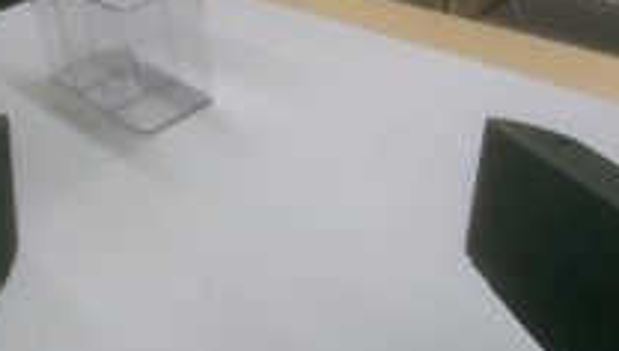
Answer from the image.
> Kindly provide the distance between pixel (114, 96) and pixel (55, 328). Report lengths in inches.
The direct distance between pixel (114, 96) and pixel (55, 328) works out to 6.4 inches.
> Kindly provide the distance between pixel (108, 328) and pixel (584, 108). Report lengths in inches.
The direct distance between pixel (108, 328) and pixel (584, 108) works out to 12.0 inches.
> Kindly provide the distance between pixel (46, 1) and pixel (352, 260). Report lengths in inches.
The direct distance between pixel (46, 1) and pixel (352, 260) works out to 10.0 inches.
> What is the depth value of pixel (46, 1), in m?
The distance from the camera to pixel (46, 1) is 0.391 meters.
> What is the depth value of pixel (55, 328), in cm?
From the viewpoint of this photo, pixel (55, 328) is 28.2 centimeters away.
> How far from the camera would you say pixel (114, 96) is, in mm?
The depth of pixel (114, 96) is 394 millimeters.
